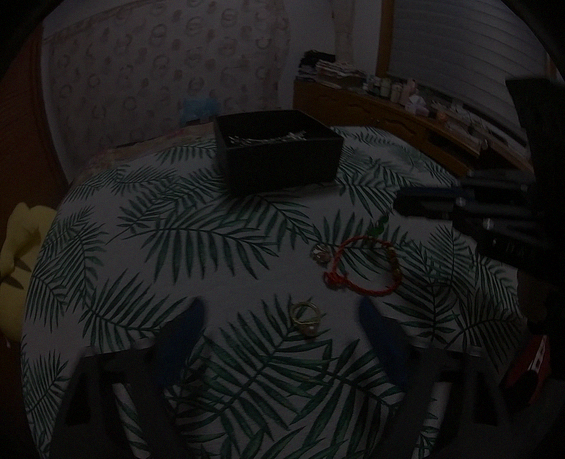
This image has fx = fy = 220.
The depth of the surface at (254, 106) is 1842 millimeters.
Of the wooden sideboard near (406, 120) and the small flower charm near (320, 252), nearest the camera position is the small flower charm.
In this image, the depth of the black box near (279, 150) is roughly 195 millimeters.
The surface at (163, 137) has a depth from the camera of 1105 millimeters.
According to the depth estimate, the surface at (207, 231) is 187 millimeters from the camera.
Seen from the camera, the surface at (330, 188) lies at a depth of 240 millimeters.
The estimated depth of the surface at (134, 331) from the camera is 118 millimeters.
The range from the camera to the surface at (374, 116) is 1229 millimeters.
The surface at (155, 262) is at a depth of 160 millimeters.
